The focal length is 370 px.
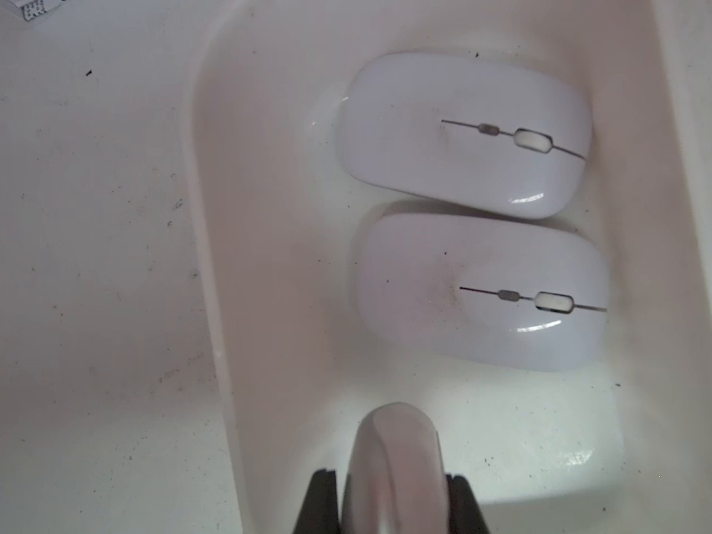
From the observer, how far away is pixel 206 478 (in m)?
0.222

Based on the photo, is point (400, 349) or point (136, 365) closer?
point (400, 349)

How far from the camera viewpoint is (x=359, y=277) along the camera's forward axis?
17.7 centimetres

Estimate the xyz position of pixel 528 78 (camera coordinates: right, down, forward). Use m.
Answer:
(0.070, -0.071, 0.144)

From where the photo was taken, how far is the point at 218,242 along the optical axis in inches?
5.82

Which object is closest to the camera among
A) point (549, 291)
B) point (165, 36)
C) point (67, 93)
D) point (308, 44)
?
point (549, 291)

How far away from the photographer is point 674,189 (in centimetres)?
9.8

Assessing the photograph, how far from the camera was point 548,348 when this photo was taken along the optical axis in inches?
5.43

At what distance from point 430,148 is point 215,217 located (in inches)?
3.47

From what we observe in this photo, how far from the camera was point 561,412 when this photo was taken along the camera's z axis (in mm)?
154

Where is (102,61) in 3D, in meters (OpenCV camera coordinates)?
(-0.147, -0.113, 0.255)

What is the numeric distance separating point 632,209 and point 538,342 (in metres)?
0.059

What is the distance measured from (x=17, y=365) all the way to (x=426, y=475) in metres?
0.304

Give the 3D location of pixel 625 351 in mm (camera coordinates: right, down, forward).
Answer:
(117, 34, 142)

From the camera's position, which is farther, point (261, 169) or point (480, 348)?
point (261, 169)

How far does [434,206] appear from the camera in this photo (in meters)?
0.173

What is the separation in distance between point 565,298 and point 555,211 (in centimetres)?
3.5

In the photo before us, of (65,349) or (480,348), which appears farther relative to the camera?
(65,349)

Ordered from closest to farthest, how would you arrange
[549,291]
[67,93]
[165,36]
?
[549,291] < [165,36] < [67,93]

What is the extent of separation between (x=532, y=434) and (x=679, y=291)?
88 mm

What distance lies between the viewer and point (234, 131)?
0.165m

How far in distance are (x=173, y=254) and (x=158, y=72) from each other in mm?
98

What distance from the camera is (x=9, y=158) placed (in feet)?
0.916
